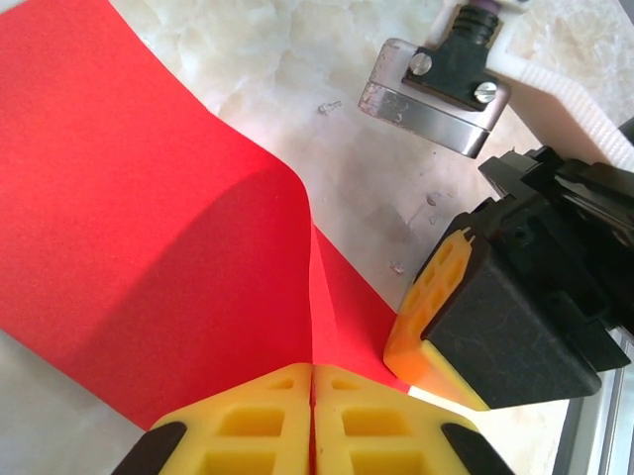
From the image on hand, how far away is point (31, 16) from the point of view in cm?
12.4

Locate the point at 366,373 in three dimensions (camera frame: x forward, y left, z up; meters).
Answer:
(0.157, -0.022, -0.053)

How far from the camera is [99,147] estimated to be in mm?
126

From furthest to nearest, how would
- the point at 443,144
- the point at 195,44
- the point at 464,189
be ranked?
1. the point at 464,189
2. the point at 195,44
3. the point at 443,144

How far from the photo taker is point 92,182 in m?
0.123

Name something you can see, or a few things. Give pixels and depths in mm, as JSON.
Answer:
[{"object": "sheet", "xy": [149, 219], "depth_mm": 129}]

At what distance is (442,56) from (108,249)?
11.2 centimetres

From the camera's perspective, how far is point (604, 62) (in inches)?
14.37

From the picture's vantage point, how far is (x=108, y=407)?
0.113 m

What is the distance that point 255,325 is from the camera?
0.139m

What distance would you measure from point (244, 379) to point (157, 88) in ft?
0.354

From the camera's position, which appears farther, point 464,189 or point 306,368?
point 464,189

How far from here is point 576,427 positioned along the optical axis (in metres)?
0.229

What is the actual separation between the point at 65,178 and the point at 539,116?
5.78 inches

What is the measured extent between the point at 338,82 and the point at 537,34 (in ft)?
0.736

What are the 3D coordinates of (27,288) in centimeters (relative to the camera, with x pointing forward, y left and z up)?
(10.8, 8.0, -1.3)

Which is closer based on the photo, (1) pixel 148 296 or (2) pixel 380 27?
(1) pixel 148 296

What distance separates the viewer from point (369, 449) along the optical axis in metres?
0.058
